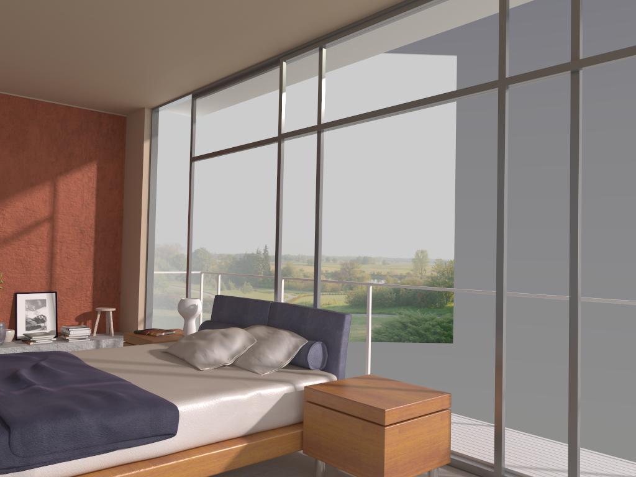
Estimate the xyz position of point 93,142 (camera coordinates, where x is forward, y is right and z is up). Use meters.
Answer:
(7.11, -2.90, 1.24)

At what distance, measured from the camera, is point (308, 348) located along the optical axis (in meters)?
3.65

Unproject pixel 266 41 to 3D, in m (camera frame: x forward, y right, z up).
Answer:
(4.74, -0.45, 1.69)

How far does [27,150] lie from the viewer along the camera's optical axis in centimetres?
659

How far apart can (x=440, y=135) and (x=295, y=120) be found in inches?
252

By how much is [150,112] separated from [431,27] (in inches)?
158

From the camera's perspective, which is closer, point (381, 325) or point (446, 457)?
point (446, 457)

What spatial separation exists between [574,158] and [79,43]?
418 cm

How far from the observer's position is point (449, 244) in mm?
24143

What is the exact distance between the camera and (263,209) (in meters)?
23.9

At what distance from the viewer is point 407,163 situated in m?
24.2

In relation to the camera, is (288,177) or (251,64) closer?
(251,64)

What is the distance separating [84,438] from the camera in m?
2.44

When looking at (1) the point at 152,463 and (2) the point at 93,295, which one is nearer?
(1) the point at 152,463

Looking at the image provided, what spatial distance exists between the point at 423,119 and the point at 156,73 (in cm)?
1999

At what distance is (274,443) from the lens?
310 cm

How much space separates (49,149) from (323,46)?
157 inches

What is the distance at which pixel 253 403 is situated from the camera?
308 centimetres

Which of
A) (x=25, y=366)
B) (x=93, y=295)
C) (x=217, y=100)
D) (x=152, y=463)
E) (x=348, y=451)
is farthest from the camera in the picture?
(x=93, y=295)

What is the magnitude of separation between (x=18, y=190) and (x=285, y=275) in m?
17.6

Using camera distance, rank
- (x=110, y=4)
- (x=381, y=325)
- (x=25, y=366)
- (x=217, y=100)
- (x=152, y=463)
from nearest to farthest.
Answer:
1. (x=152, y=463)
2. (x=25, y=366)
3. (x=110, y=4)
4. (x=217, y=100)
5. (x=381, y=325)

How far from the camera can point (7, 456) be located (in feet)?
7.35

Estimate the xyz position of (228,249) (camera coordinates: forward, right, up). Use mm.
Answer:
(23791, -3877, -469)
